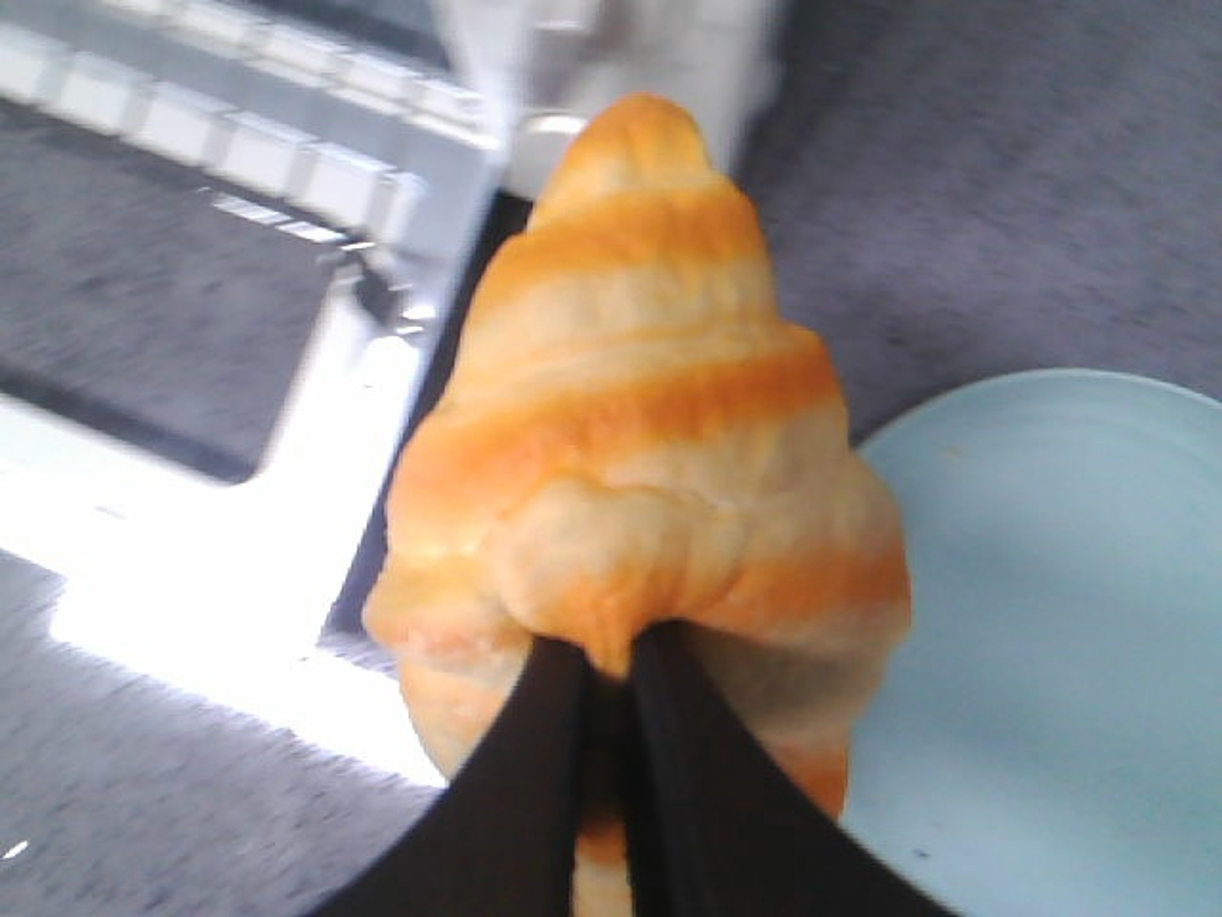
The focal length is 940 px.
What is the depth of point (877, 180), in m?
0.32
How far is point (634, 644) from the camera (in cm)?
10.5
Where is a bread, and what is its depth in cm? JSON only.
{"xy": [631, 459], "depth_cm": 12.3}
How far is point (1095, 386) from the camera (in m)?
0.29
